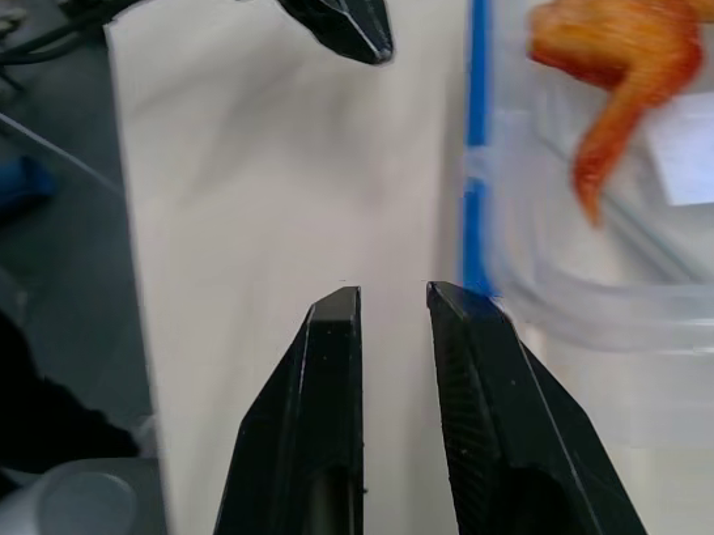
(1) How far off is the spot at pixel (169,448) from whoever took this picture?
1: 11 cm
2: 29 cm
3: 18 cm
Solution: 3
(2) The spot at pixel (593,17) — depth?
1: 10 cm
2: 33 cm
3: 61 cm
4: 18 cm
Solution: 4
(3) What's the depth to the spot at pixel (640,177)?
1: 17 cm
2: 8 cm
Solution: 1
(4) The spot at pixel (338,411) or the spot at pixel (357,195): which one is farther away from the camera?
1: the spot at pixel (357,195)
2: the spot at pixel (338,411)
Solution: 1
(5) I need to know: is the spot at pixel (621,54) over 9 cm from the camera?
1: No
2: Yes
Solution: 2
(6) Let me know the depth of the spot at pixel (80,517).
1: 21 cm
2: 8 cm
3: 13 cm
4: 33 cm
Solution: 4
